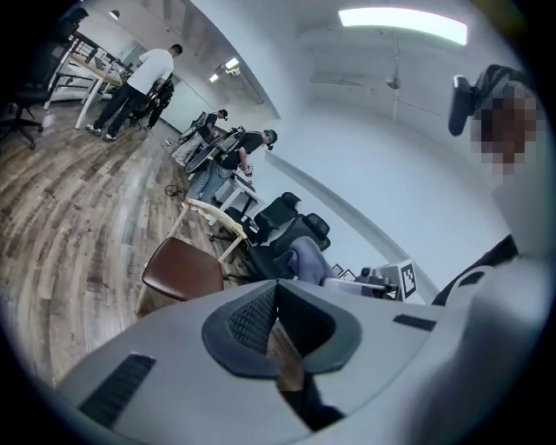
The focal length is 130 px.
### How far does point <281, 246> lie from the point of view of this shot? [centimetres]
About 154.0 cm from the camera.

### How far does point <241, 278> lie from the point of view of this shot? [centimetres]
About 129.8 cm from the camera.

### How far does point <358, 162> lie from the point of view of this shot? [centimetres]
About 146.3 cm from the camera.

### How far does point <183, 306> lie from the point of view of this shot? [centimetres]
About 6.2 cm from the camera.

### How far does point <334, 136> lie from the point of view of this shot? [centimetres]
About 171.0 cm from the camera.

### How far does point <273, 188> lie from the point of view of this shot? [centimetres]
About 213.6 cm from the camera.

